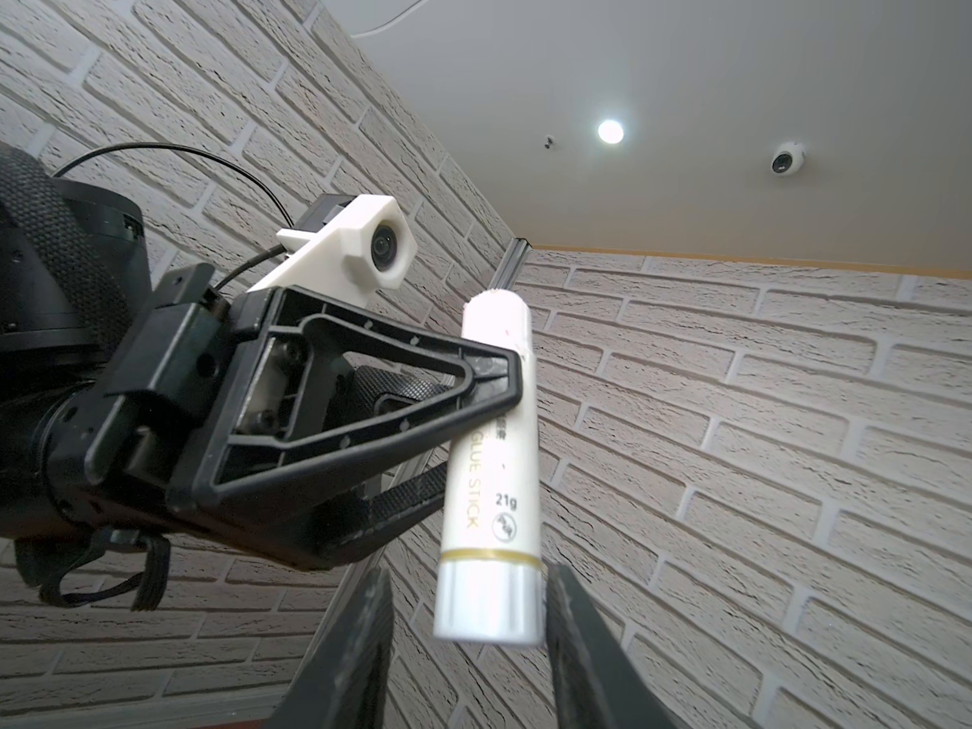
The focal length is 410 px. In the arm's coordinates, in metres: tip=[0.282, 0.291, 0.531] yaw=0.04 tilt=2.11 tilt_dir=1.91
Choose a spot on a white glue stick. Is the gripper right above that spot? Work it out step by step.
White glue stick: at (489, 590)
Spot straight below the gripper: (474, 591)
Offset right in the picture ≈ 0.002 m
Offset up in the picture ≈ -0.006 m
Picture right, in the arm's axes = (cos(yaw), sin(yaw)) = (cos(0.04), sin(0.04)) = (0.999, 0.040)
Picture up, in the arm's axes = (-sin(yaw), cos(yaw)) = (-0.040, 0.999)
Move = offset right × picture right + offset up × picture up = 0.002 × (0.999, 0.040) + (-0.006) × (-0.040, 0.999) = (0.002, -0.006) m
Target = tip + move = (0.282, 0.291) + (0.002, -0.006) = (0.284, 0.285) m
Distance to move = √(0.002² + (-0.006)²) = 0.006 m
Lined up (within 0.02 m)? 0.006 < 0.02, so yes
